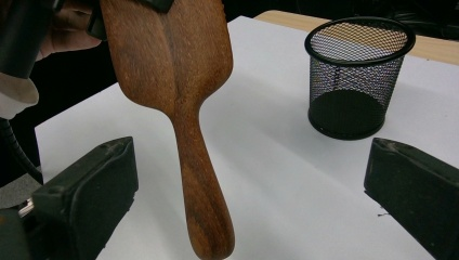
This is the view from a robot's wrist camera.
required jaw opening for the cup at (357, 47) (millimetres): 82
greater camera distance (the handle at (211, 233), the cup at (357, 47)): cup
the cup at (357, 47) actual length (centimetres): 12.4
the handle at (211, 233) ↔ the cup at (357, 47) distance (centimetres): 23.2
